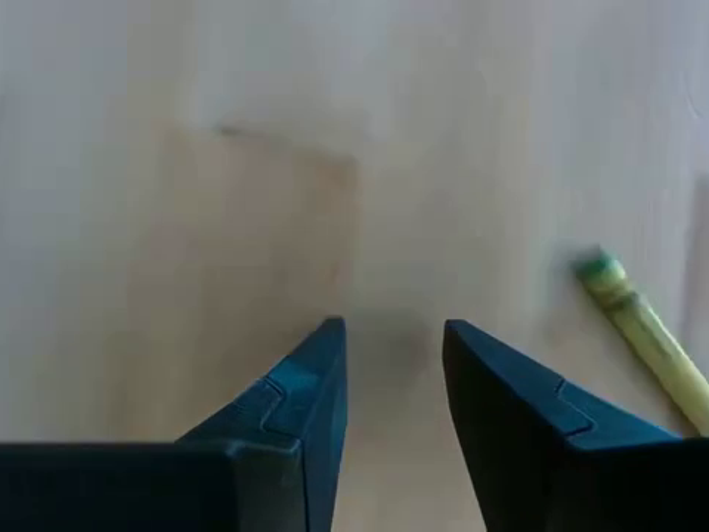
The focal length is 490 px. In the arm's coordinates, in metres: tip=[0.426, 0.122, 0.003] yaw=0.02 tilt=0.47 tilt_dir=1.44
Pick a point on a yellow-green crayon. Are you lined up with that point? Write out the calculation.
Yellow-green crayon: at (601, 274)
Spot straight below the gripper: (407, 346)
Gap right in the picture ≈ 0.048 m
Gap up in the picture ≈ 0.017 m
Picture right, in the arm's axes = (cos(yaw), sin(yaw)) = (cos(0.02), sin(0.02)) = (1.000, 0.020)
Picture up, in the arm's axes = (-sin(yaw), cos(yaw)) = (-0.020, 1.000)
Move = gap right · picture right + gap up · picture up = 0.048 · (1.000, 0.020) + 0.017 · (-0.020, 1.000) = (0.048, 0.018) m
Goal = tip + move = (0.426, 0.122) + (0.048, 0.018) = (0.474, 0.140) m
Length of the move = √(0.048² + 0.018²) = 0.051 m
Lined up (within 0.02 m)? 0.051 ≥ 0.02, so no
